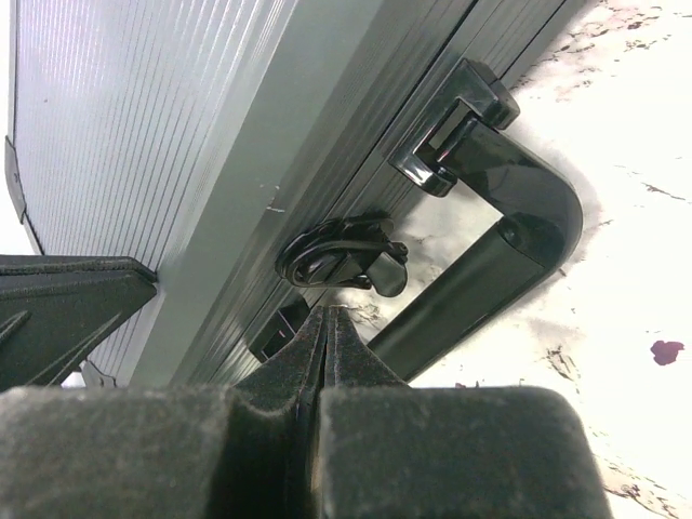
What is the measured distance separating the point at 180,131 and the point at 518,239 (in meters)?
0.11

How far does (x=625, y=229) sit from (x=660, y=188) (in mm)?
16

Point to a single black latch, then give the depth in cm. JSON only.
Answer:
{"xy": [344, 260], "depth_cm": 15.2}

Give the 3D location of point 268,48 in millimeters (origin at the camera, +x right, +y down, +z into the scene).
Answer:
(-17, -46, 91)

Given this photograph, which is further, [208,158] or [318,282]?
[318,282]

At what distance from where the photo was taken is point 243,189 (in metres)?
0.11

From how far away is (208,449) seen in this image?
0.110 ft

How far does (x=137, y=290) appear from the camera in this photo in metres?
0.14

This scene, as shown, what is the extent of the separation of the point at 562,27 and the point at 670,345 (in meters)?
0.11

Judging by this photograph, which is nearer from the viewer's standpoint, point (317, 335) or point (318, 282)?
point (317, 335)

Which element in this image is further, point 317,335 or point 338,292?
point 338,292

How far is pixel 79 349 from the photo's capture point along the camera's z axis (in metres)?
0.14

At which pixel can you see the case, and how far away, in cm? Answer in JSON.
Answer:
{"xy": [162, 130], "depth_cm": 12.6}

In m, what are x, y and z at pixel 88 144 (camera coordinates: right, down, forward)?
(-0.107, -0.049, 0.172)

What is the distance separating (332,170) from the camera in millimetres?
121

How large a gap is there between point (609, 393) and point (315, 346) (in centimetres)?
11.3

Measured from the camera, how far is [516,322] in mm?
167

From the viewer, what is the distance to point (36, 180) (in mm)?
236

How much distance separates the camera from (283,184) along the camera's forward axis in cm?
11.3
